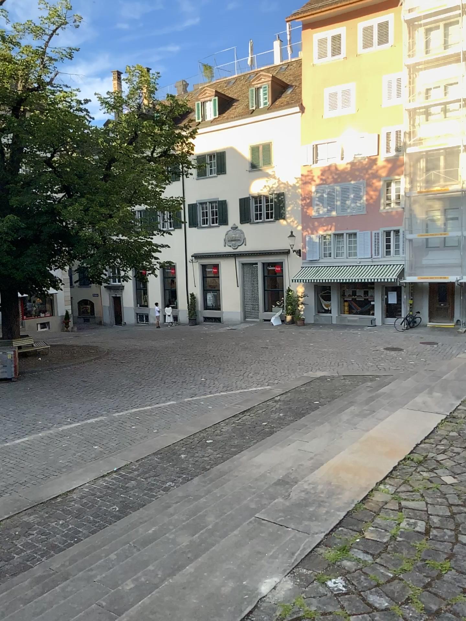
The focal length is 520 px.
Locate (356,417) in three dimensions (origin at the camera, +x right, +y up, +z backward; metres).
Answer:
(1.06, -0.96, -4.38)

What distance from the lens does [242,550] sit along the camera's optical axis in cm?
217

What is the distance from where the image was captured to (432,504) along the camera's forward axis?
2537mm

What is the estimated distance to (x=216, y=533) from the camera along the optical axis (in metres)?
2.50

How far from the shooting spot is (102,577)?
249cm

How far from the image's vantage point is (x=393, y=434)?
11.2ft

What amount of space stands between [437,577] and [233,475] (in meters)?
2.08

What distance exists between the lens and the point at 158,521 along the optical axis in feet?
11.0

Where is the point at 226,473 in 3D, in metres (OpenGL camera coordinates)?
(-0.05, -1.37, -4.19)

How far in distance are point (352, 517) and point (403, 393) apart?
2332 millimetres

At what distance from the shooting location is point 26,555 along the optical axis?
3893 mm

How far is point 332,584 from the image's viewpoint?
1921 mm

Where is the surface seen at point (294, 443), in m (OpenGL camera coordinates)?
(0.52, -1.18, -4.34)

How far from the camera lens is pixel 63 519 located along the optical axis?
4770 mm
